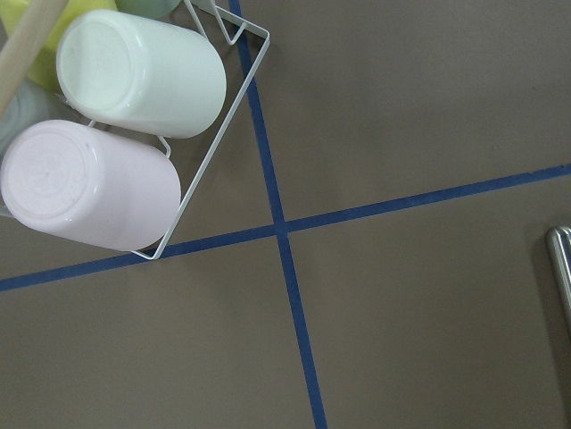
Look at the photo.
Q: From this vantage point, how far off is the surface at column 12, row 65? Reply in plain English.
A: The z-distance from the camera to the surface at column 12, row 65 is 199 mm.
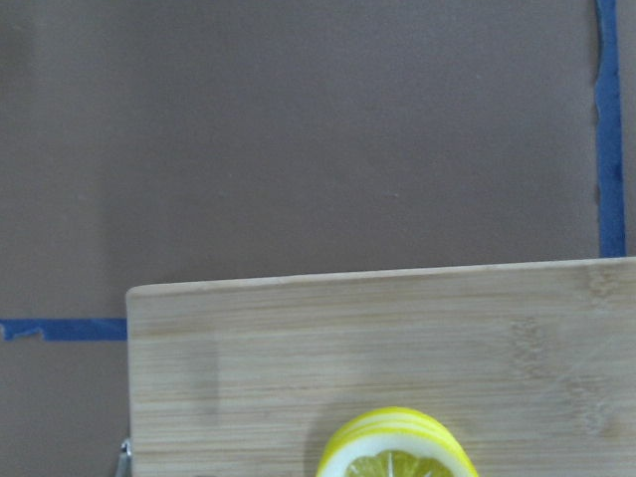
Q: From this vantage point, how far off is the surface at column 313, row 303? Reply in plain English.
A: The z-distance from the camera to the surface at column 313, row 303 is 186 mm.
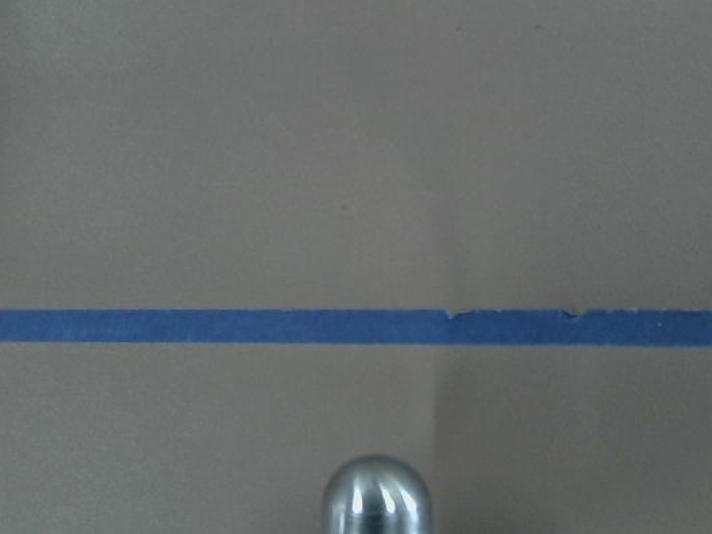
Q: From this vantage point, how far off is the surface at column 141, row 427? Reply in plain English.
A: The z-distance from the camera to the surface at column 141, row 427 is 183 mm.
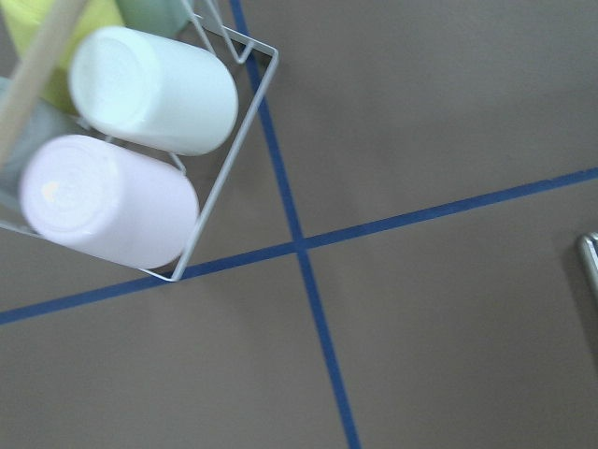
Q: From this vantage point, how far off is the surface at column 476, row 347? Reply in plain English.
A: The z-distance from the camera to the surface at column 476, row 347 is 365 mm.
